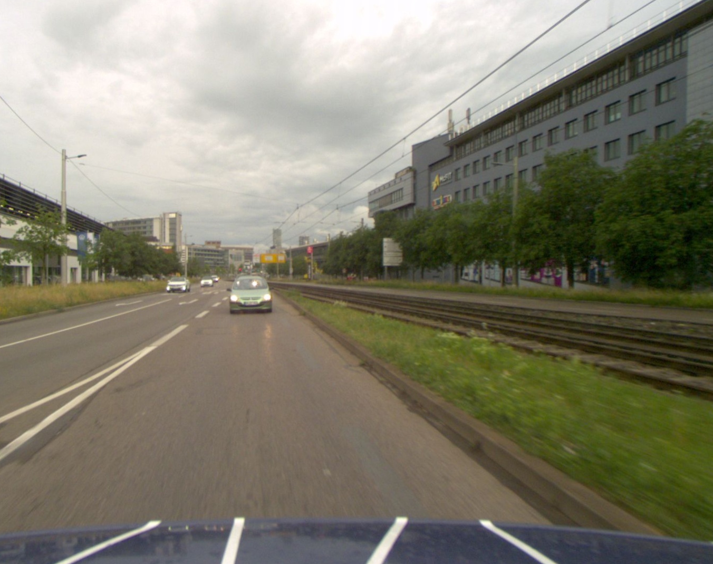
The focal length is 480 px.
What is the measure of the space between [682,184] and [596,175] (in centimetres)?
892

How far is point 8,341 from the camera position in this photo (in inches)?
457

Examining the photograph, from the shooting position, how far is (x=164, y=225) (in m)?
72.1

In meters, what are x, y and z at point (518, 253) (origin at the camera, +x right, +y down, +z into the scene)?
(11.66, -2.21, 41.49)

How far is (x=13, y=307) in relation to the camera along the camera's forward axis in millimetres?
18176

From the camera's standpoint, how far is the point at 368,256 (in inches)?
2908

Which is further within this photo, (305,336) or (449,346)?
(305,336)

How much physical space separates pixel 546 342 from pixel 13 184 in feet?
187

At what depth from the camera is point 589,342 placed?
474 inches

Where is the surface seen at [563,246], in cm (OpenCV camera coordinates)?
(1363, -250, 3835)

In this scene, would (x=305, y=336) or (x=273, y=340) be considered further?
(x=305, y=336)

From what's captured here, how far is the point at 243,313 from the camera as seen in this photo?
19.8 meters

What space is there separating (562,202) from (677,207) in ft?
27.4

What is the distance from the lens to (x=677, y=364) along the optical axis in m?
9.16

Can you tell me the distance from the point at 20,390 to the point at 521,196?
153 ft

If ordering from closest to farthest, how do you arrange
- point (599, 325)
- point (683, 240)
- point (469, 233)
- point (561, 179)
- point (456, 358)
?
point (456, 358) < point (599, 325) < point (683, 240) < point (561, 179) < point (469, 233)

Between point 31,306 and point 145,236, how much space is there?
43.1 meters

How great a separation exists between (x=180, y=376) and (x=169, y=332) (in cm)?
638

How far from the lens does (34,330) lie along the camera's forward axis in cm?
1428

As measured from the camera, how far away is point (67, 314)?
19613mm

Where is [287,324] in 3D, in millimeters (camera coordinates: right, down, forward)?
(-2311, 1337, 14955)

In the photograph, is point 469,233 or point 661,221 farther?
point 469,233

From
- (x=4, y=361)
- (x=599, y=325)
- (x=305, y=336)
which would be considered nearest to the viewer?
(x=4, y=361)
